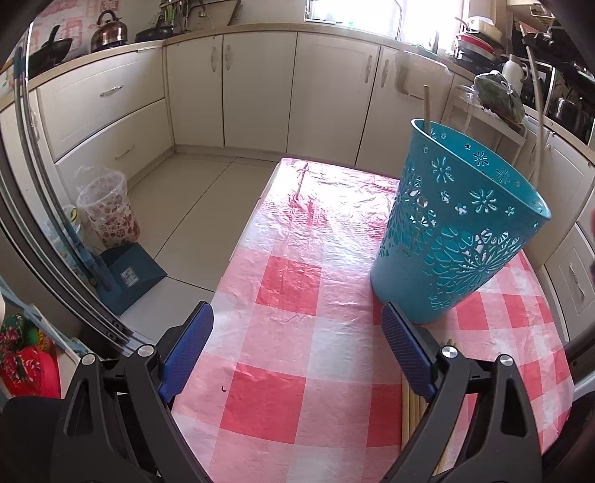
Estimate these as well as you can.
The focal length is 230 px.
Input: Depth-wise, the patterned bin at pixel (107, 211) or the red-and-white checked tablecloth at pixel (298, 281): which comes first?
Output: the red-and-white checked tablecloth
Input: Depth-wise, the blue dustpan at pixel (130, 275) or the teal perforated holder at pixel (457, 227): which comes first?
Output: the teal perforated holder
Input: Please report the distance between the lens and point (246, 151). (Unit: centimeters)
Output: 121.2 centimeters
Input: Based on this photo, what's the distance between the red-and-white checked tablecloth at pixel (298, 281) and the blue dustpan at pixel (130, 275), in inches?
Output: 28.8 inches
